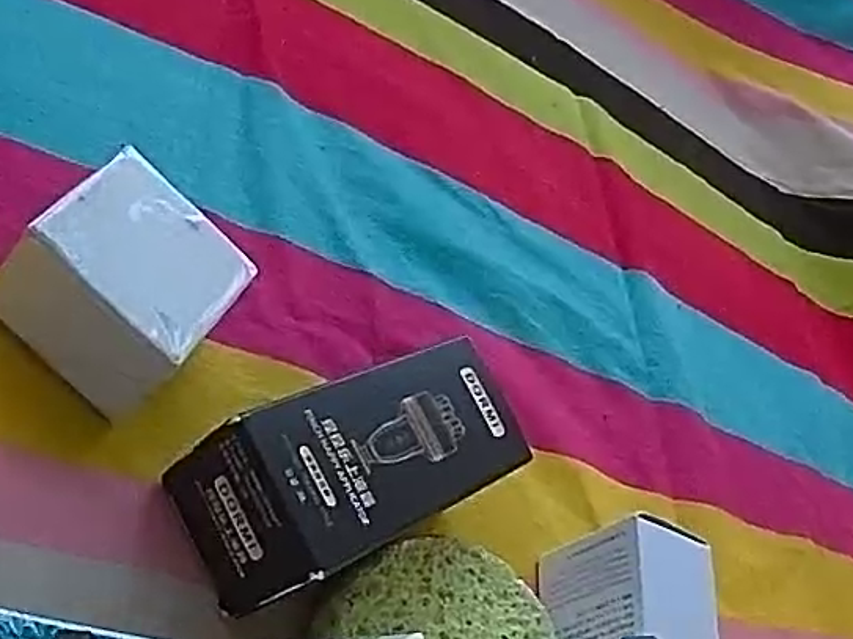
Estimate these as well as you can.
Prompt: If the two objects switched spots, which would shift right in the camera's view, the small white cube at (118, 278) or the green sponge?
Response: the small white cube

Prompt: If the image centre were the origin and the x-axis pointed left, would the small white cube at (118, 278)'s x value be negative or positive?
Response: positive

